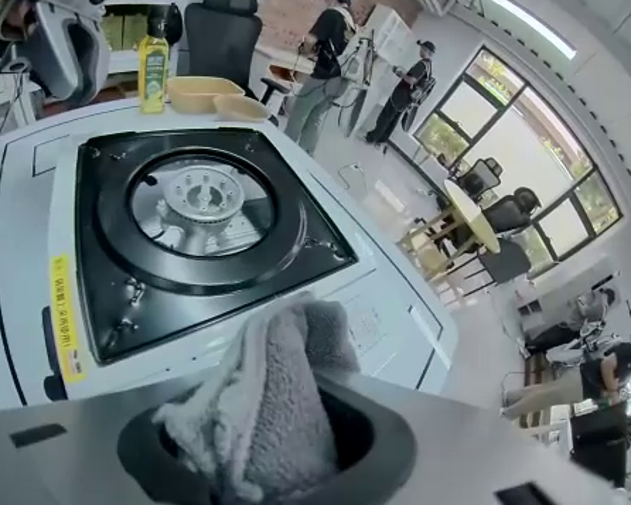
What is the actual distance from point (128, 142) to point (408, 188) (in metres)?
3.460

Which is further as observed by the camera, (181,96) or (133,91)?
(133,91)

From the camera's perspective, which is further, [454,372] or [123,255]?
[454,372]

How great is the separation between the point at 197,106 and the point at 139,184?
339 mm

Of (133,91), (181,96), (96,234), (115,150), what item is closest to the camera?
(96,234)

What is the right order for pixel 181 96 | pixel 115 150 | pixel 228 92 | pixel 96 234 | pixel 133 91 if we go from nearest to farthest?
pixel 96 234, pixel 115 150, pixel 181 96, pixel 228 92, pixel 133 91

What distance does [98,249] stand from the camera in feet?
0.322

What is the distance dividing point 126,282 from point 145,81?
40.7 centimetres

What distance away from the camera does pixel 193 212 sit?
15.2cm

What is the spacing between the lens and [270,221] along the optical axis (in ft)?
0.642

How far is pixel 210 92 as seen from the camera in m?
0.435

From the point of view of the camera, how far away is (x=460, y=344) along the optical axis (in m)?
1.861

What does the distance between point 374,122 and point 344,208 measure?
12.676 feet

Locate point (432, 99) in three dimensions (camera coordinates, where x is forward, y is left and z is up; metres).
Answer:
(3.384, -2.263, 2.766)

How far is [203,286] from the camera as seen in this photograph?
12.6cm

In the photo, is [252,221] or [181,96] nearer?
[252,221]

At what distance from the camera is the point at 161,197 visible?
0.153 meters

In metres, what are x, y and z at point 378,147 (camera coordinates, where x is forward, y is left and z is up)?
(3.560, -1.135, 1.795)

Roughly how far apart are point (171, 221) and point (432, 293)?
0.447 metres

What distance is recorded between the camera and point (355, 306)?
0.298 metres

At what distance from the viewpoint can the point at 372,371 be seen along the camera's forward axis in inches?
10.19

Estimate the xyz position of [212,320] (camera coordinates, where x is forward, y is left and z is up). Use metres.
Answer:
(0.119, 0.063, -0.043)

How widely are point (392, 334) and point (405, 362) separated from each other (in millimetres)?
46
